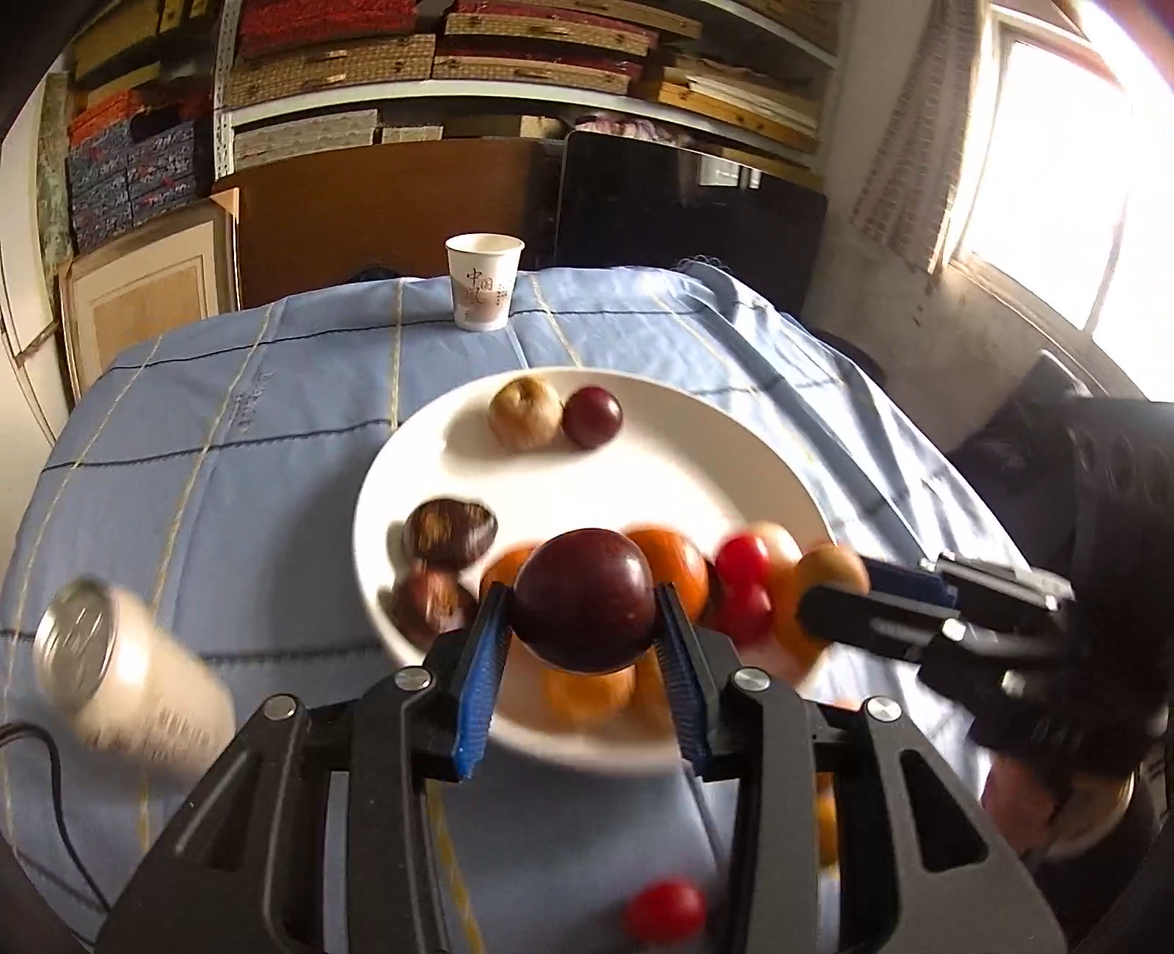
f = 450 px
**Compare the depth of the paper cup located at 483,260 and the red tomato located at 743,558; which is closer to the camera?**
the red tomato

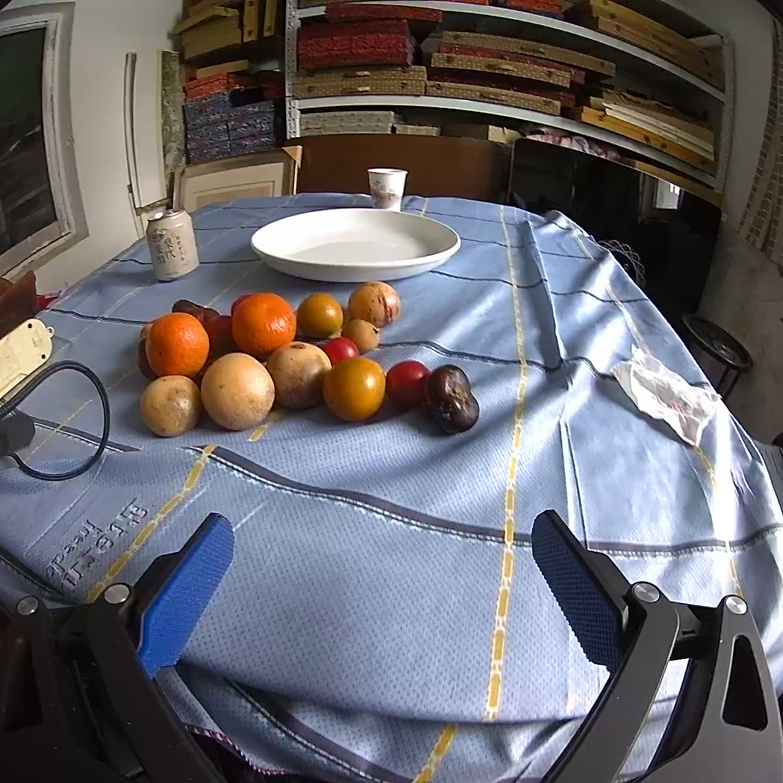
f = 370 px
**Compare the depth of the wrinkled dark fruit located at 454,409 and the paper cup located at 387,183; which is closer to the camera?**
the wrinkled dark fruit

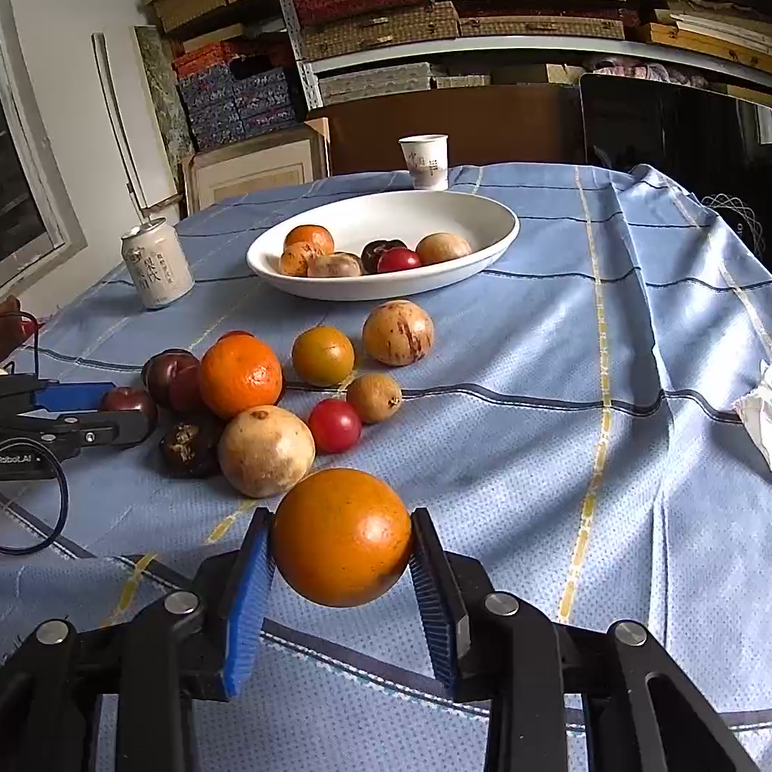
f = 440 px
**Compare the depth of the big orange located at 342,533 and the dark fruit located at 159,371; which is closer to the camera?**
the big orange

